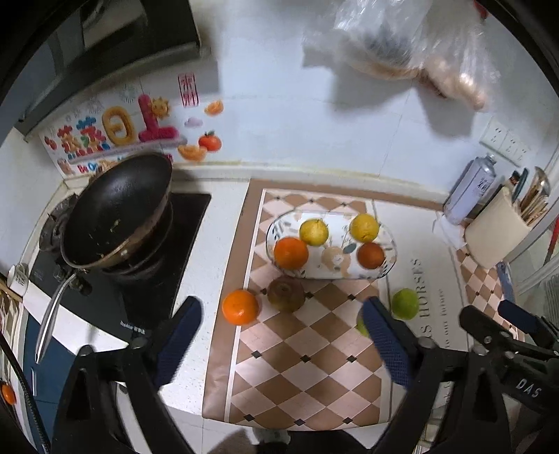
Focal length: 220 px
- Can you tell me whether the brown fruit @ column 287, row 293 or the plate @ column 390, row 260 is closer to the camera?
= brown fruit
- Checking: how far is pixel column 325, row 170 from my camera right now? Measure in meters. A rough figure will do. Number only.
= 0.52
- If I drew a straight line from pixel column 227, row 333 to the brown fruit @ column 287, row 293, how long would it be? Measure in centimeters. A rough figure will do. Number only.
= 13
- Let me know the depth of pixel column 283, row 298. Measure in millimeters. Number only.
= 326
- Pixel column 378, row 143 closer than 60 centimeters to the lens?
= Yes.
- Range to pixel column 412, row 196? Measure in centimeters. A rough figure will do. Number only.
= 53
